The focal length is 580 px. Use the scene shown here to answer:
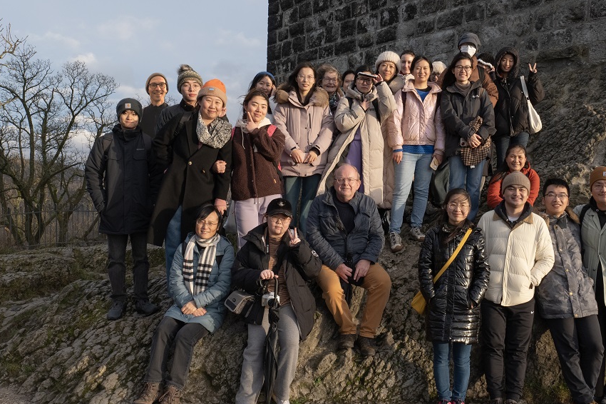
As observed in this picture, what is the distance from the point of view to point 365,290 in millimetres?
4629

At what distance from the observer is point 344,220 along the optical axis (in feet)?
14.8

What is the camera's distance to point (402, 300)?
15.4ft

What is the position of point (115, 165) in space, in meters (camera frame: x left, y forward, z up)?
(1.55, 4.99, 0.30)

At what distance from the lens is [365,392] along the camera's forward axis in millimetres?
4197

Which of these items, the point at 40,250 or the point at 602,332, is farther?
the point at 40,250

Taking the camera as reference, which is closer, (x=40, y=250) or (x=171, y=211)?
(x=171, y=211)

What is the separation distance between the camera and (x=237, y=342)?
4.41m

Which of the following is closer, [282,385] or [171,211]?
[282,385]

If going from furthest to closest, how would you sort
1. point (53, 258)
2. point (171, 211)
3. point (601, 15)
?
point (53, 258)
point (601, 15)
point (171, 211)

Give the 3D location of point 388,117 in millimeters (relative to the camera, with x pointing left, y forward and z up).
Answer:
(-806, 5399, 791)

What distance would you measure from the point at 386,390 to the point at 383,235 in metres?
1.13

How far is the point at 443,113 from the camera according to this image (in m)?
5.26

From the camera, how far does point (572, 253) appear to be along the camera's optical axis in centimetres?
411

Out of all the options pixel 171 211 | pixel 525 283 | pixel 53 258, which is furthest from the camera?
pixel 53 258

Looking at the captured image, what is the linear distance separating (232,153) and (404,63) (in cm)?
230

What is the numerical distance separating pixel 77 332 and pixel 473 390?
329 centimetres

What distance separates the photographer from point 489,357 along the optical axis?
3958mm

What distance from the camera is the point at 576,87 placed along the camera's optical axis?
6204mm

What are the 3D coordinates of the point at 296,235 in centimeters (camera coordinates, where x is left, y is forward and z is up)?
(4, 419, -24)

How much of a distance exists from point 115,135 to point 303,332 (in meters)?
2.36

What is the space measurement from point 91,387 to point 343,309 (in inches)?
74.4

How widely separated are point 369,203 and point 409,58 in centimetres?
228
